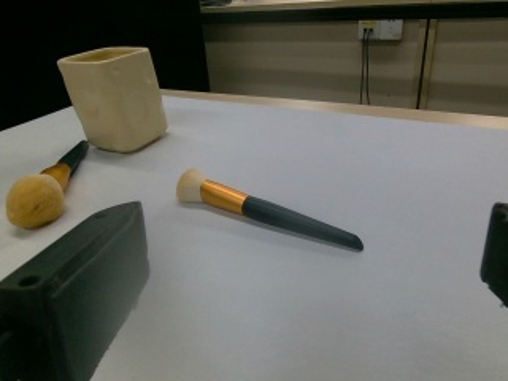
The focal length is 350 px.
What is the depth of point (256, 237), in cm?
26.4
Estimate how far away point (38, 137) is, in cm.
49.0
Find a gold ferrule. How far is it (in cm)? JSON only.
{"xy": [219, 196], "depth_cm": 29.1}
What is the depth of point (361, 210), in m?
0.28
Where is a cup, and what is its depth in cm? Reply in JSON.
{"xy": [108, 75], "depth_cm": 36.4}
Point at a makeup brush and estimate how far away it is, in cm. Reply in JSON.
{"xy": [35, 202], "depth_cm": 28.6}
